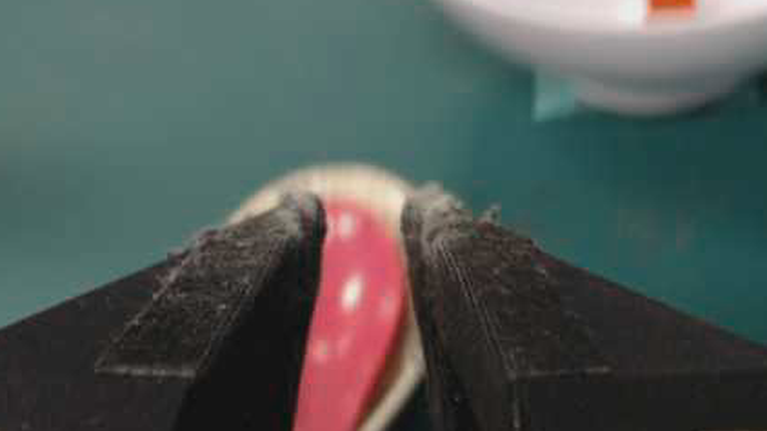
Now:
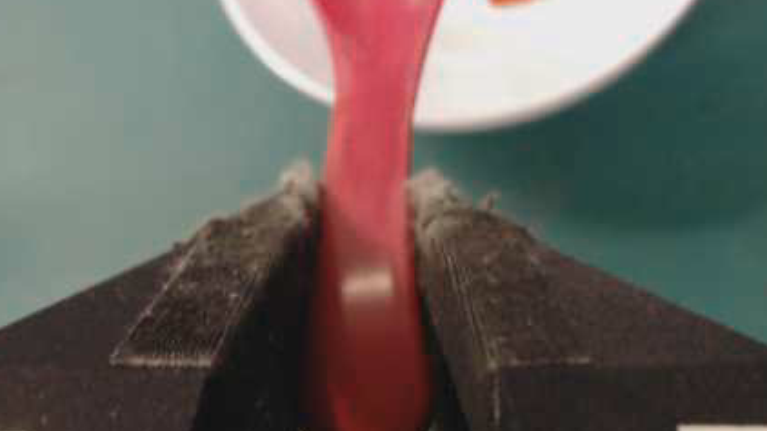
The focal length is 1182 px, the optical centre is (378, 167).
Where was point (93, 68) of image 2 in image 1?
[235, 50]
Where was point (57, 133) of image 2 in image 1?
[184, 97]
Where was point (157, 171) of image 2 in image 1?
[280, 137]
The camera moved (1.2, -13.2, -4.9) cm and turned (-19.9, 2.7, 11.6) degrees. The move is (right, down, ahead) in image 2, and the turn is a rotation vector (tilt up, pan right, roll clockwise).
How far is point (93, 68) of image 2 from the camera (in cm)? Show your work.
In image 1: (235, 50)
Lens distortion: small
Without the rotation = (235, 50) rotated by (19.9, -2.7, -11.6) degrees = (93, -355)
Parallax in y = -355 − 68 = -423 px
Pixels from centre = -355 − 167 = -522 px
Depth = (focal length × move down − pixels from centre × move ahead) / parallax = (1182 × (-13.2) − (-522) × (-4.9)) / (-423) = (-15602.4 − 2557.8) / (-423) = -18160.2 / (-423) = 42.9 cm
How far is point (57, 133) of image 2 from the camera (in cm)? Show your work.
In image 1: (184, 97)
Lens distortion: small
Without the rotation = (184, 97) rotated by (19.9, -2.7, -11.6) degrees = (53, -289)
Parallax in y = -289 − 133 = -422 px
Pixels from centre = -289 − 167 = -456 px
Depth = (focal length × move down − pixels from centre × move ahead) / parallax = (1182 × (-13.2) − (-456) × (-4.9)) / (-422) = (-15602.4 − 2234.4) / (-422) = -17836.8 / (-422) = 42.3 cm
